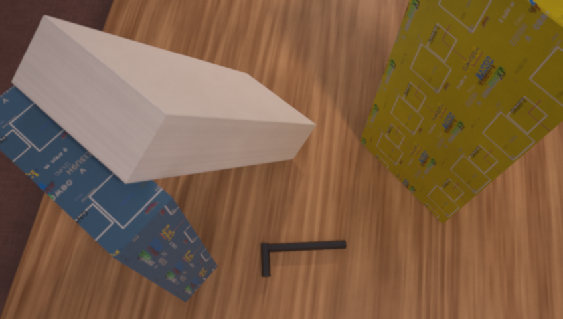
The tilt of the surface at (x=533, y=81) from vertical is 0 deg.
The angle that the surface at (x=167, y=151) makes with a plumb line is 0 deg.
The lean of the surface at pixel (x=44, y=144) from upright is 90 deg.
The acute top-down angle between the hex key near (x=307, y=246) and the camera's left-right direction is 3 deg.
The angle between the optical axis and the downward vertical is 23 deg.
